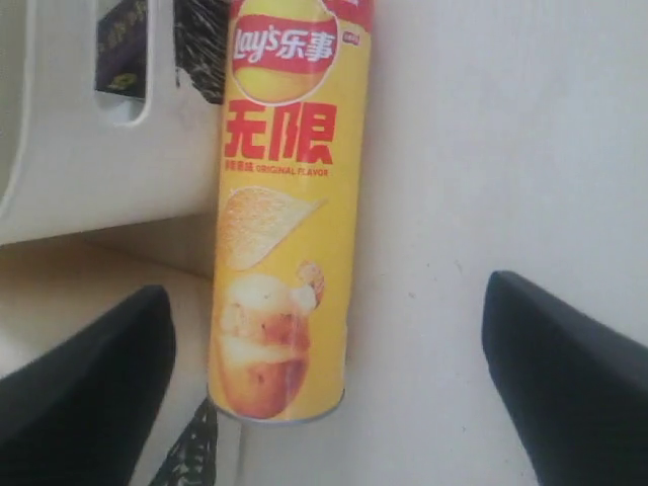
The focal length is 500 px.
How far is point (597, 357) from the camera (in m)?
0.081
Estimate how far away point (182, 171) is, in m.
0.208
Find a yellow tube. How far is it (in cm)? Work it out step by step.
Position in the image: (289, 224)
Opposite edges: (218, 203), (356, 214)
Size in the image = sqrt((356 - 218)**2 + (214 - 203)**2) = 138 px
Physical size ~ 5.8 cm
Depth = focal length * physical size / size in the image = 500 * 5.8 / 138 = 21.0 cm
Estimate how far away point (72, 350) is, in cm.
9.0
